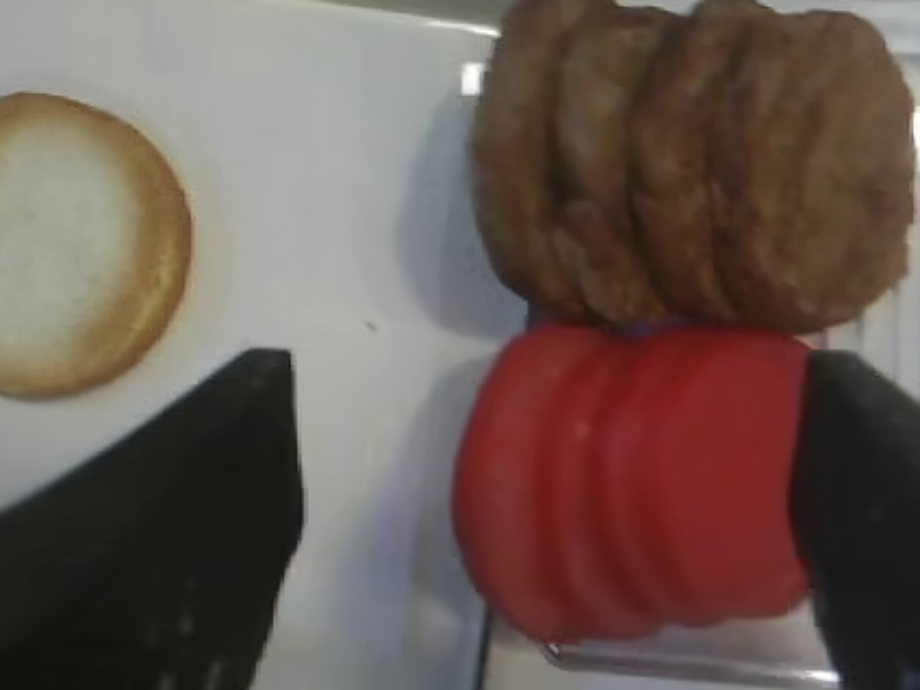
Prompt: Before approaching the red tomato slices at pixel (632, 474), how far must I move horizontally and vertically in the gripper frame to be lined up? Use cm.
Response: To center the red tomato slices at pixel (632, 474) on the tool axis, the gripper moves 2.3 cm right and 9.7 cm down.

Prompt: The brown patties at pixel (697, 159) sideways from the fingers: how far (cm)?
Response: 3.9 cm right to line up with the brown patties at pixel (697, 159).

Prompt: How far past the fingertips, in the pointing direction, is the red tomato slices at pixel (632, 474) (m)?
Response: The red tomato slices at pixel (632, 474): 0.127 m.

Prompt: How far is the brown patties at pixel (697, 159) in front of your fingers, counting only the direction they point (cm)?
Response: Still 15.4 cm.

